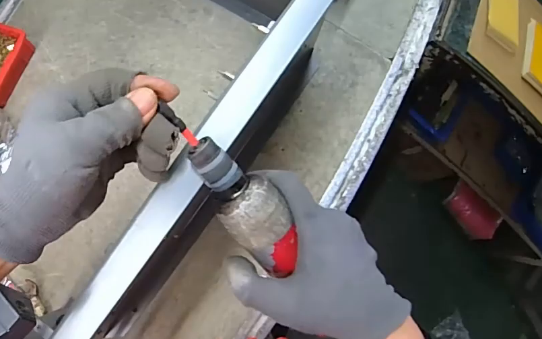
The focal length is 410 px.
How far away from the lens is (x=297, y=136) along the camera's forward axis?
598mm

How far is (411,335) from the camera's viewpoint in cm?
26.4

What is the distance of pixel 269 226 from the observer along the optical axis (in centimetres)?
25.3

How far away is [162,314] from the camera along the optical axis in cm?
54.5

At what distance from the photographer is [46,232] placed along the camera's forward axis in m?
0.21

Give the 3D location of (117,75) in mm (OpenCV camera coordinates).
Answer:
(-85, -57, 225)

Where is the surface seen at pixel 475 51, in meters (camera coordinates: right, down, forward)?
(0.365, -0.212, 0.635)

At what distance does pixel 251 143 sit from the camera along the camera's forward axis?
57.9cm

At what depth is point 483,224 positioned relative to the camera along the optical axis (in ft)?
4.12

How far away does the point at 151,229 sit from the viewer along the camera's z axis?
0.25 meters

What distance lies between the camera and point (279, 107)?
0.59 meters
